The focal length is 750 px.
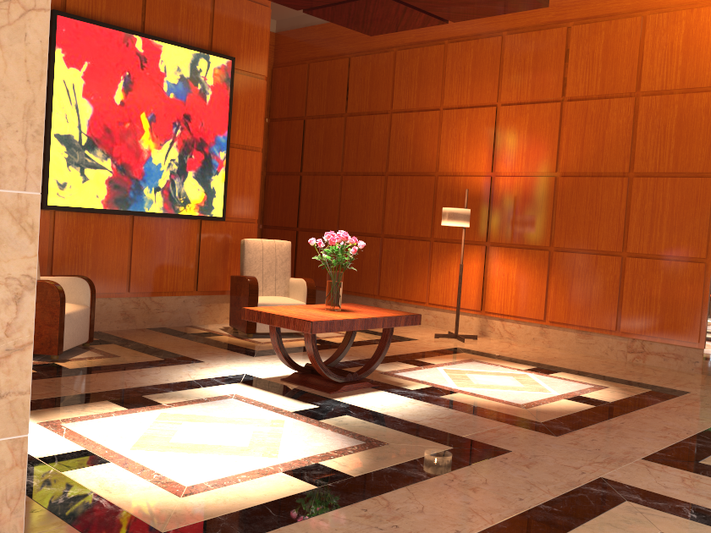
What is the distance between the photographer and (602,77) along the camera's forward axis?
7739 mm

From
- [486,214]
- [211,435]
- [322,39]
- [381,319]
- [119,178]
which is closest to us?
[211,435]

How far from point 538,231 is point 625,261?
1004 millimetres

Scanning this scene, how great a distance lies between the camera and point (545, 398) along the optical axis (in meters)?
5.53

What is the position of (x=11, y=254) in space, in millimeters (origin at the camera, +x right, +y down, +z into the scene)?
(-821, -29, 1776)

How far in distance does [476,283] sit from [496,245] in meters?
0.50

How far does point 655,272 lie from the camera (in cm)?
737

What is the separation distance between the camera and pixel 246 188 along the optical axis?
8259mm

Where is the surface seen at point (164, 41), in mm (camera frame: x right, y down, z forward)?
(-1861, -2200, 7261)

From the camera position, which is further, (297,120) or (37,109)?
(297,120)

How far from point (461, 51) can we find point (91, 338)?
5.39 metres

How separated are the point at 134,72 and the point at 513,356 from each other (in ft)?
15.0

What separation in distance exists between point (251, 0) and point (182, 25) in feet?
3.29

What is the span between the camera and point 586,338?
25.9ft

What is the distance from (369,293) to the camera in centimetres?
987

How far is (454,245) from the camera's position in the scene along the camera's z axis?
8.96m

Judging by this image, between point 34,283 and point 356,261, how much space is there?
324 inches

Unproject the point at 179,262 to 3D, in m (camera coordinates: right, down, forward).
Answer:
(-1.82, -0.04, 7.69)

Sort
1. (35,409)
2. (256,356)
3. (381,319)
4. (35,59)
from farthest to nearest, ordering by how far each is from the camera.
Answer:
(256,356)
(381,319)
(35,409)
(35,59)

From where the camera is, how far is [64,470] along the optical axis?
3.31 m

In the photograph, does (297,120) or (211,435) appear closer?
(211,435)

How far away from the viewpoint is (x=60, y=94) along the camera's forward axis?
6.55m

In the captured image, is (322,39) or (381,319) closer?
(381,319)
